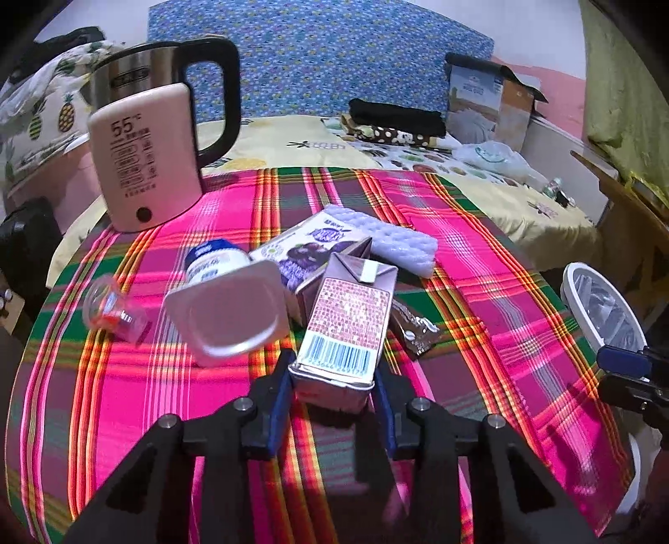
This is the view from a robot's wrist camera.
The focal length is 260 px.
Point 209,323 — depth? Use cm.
12.8 centimetres.
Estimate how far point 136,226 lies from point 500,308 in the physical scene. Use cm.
39.1 centimetres.
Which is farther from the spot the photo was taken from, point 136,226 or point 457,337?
Point 136,226.
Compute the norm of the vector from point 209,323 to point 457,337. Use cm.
16.7 centimetres.
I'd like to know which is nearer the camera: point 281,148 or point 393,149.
Point 281,148.
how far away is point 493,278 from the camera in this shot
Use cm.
22.5 centimetres.
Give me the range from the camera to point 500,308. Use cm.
19.6 centimetres.
